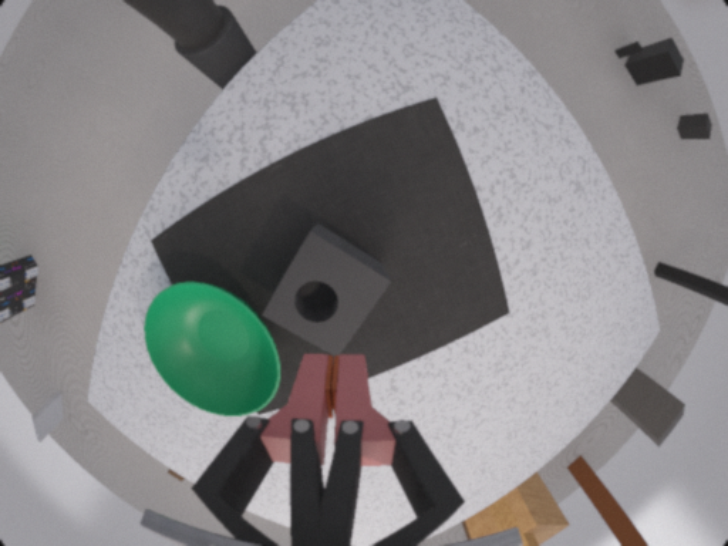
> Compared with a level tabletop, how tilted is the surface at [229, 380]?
43 degrees
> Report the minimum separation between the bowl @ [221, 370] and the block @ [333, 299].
0.5 inches
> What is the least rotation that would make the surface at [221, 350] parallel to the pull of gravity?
90 degrees
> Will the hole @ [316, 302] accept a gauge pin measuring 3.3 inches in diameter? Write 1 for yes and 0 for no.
0
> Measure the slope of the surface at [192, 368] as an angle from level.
48 degrees
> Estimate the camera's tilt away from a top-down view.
15 degrees
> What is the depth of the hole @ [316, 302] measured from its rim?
1.6 inches
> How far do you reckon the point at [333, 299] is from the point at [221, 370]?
8.4 inches
